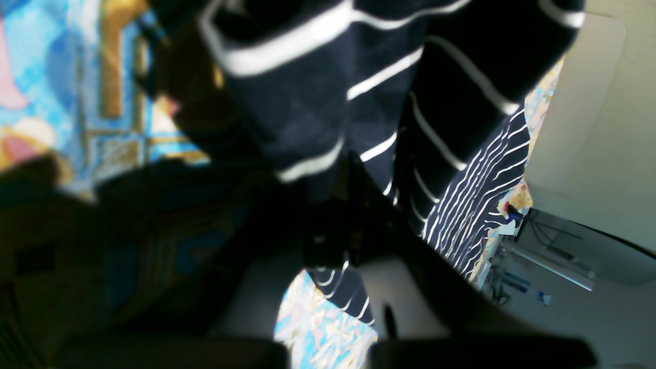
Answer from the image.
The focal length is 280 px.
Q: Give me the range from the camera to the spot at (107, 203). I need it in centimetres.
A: 6.2 cm
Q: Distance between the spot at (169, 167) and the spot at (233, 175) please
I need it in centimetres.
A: 1.8 cm
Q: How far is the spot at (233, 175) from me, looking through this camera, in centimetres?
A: 8.3 cm
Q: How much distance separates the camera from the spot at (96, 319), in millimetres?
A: 68 mm
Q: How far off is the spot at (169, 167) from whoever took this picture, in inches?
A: 2.8 in
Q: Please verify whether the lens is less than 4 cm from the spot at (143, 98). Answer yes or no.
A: no
